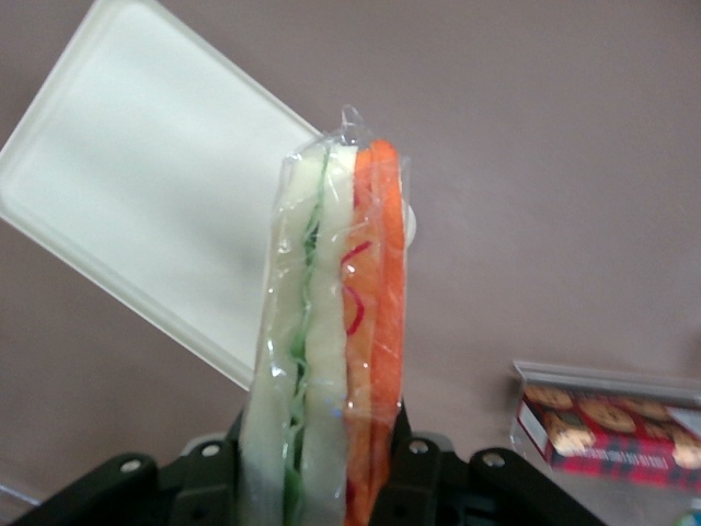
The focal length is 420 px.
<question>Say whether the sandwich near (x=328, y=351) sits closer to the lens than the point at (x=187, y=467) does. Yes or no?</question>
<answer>no</answer>
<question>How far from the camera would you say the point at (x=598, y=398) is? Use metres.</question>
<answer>approximately 0.444 m</answer>
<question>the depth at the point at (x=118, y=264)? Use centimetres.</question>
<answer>approximately 44.9 cm</answer>
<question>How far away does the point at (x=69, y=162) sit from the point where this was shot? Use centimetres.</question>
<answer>approximately 43.1 cm</answer>
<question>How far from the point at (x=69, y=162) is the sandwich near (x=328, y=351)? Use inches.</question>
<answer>approximately 17.2 in</answer>
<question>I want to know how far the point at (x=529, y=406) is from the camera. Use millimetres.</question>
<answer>approximately 421 mm</answer>
